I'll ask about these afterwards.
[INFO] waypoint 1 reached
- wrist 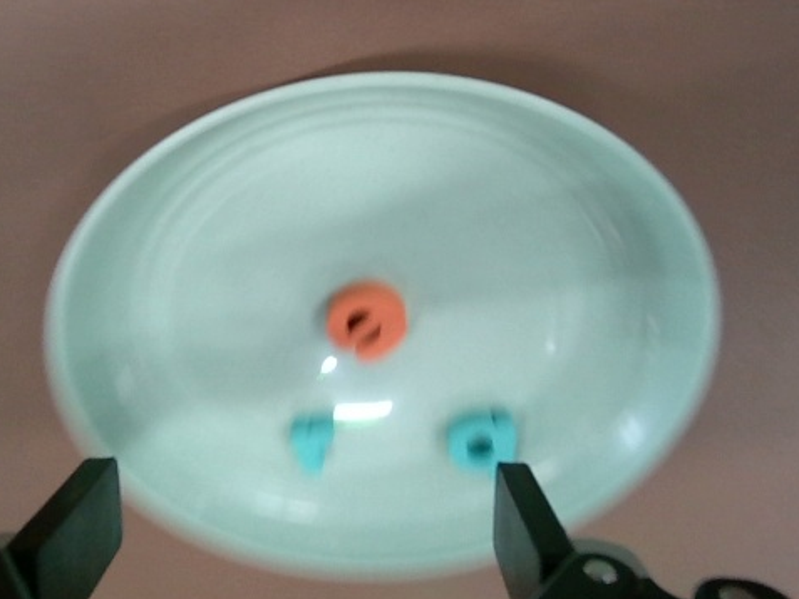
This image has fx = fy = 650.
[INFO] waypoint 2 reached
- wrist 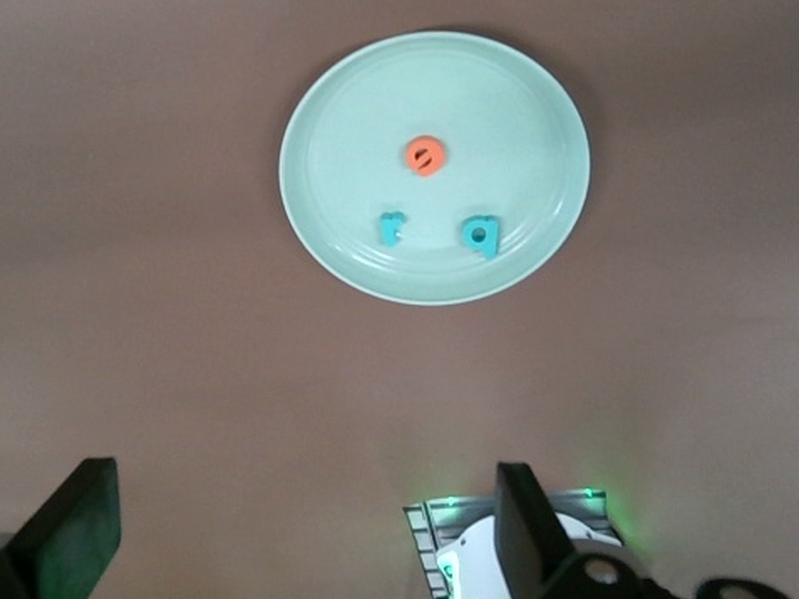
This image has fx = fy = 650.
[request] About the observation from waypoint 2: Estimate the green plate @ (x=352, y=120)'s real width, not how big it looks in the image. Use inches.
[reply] ~7.8 inches
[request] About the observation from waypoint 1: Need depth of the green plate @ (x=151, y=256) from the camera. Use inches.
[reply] ~7.7 inches
